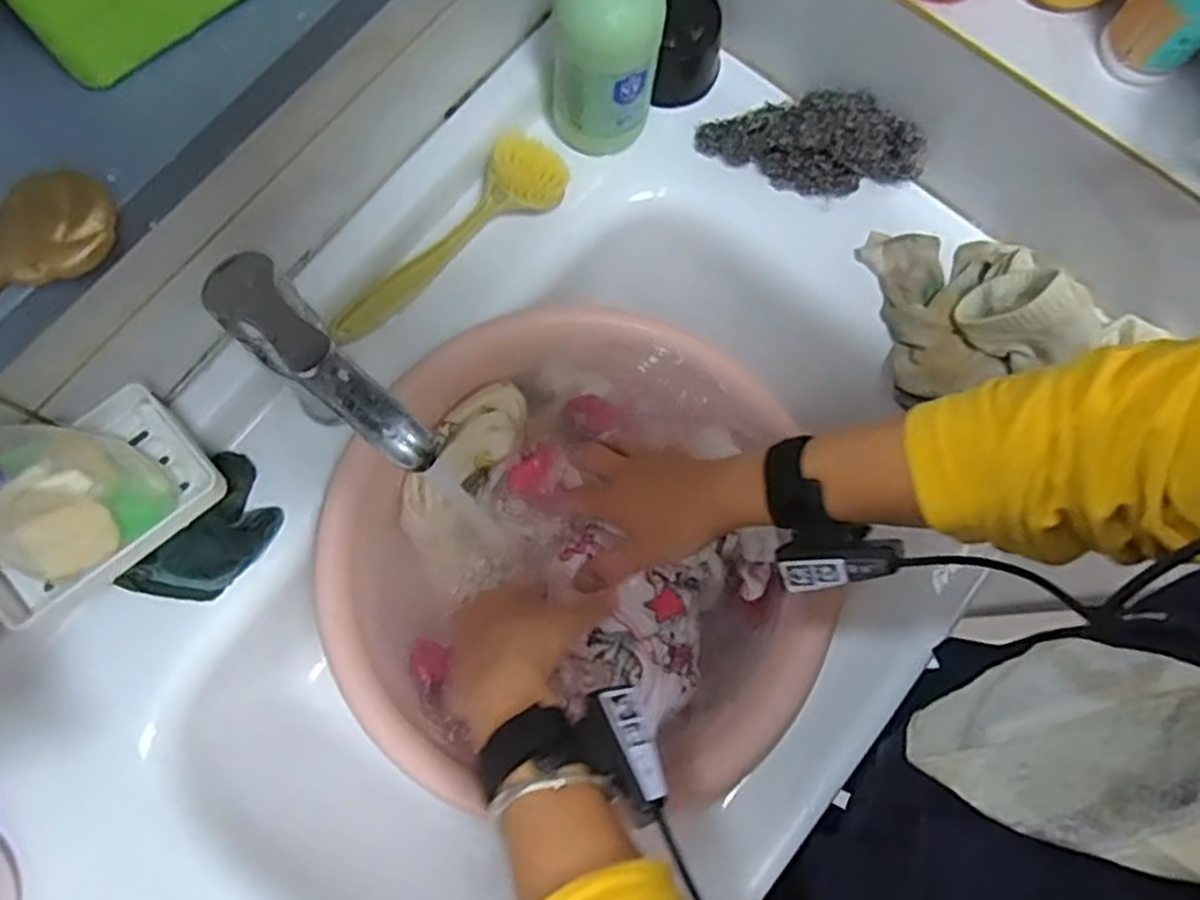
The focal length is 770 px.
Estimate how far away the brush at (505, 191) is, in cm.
56.1
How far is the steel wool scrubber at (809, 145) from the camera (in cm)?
57.1
